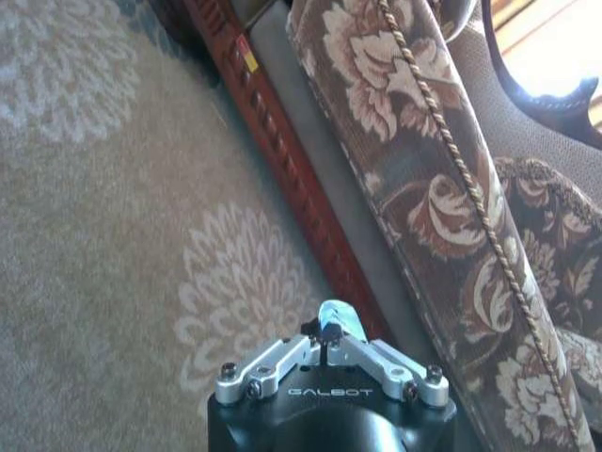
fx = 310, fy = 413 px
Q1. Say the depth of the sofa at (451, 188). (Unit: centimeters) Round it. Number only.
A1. 54

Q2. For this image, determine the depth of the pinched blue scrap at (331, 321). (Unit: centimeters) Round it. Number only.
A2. 19

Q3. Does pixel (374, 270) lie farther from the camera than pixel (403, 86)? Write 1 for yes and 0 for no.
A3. 1

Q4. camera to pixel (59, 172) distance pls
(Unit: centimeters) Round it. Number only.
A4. 40

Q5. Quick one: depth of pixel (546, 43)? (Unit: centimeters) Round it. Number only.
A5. 174

